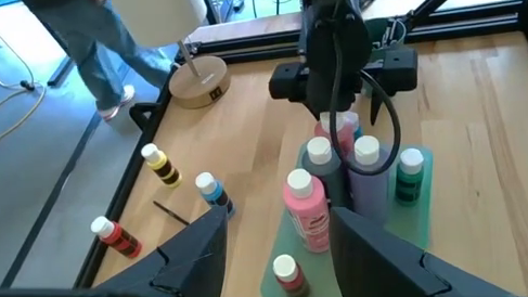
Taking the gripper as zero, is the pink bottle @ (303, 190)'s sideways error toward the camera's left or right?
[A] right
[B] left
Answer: A
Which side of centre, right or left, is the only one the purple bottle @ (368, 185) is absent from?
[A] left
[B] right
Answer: A
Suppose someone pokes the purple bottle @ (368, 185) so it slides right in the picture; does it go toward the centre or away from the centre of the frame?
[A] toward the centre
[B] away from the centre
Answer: B
